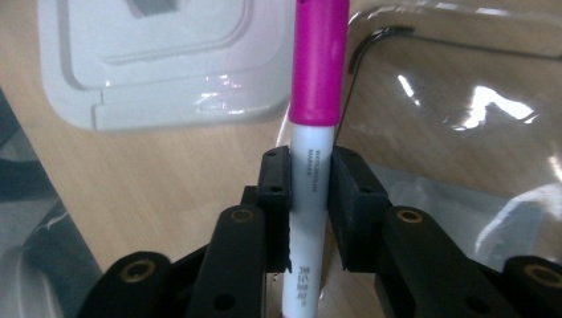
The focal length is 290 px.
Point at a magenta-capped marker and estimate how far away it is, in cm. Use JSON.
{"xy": [321, 25], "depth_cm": 8.6}
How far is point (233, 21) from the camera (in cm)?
14.3
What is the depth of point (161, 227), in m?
0.16
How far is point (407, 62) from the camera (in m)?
0.13
